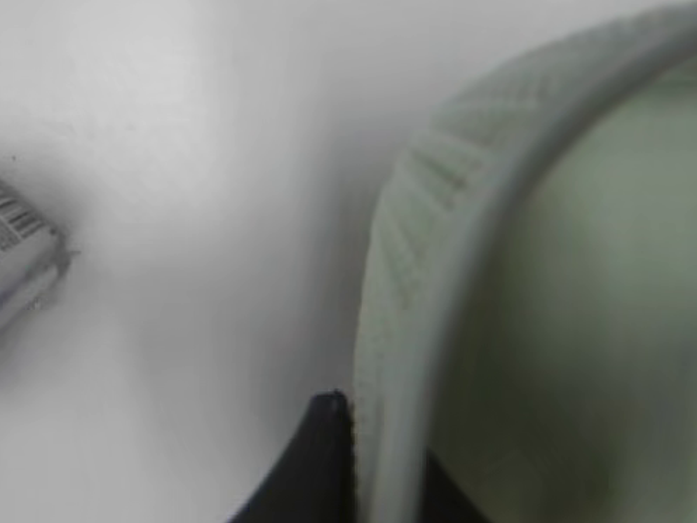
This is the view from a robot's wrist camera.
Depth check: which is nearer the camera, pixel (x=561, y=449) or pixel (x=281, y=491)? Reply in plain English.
Looks like pixel (x=281, y=491).

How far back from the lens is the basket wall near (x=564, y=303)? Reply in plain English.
The depth is 17.5 centimetres.

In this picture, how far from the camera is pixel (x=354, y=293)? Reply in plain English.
20.0 centimetres.

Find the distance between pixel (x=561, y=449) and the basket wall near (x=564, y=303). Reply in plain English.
Roughly 4.1 centimetres.

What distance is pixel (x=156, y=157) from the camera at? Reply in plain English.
18.8 centimetres or so.

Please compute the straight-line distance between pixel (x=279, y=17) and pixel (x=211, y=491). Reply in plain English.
Somewhere around 14.0 centimetres.

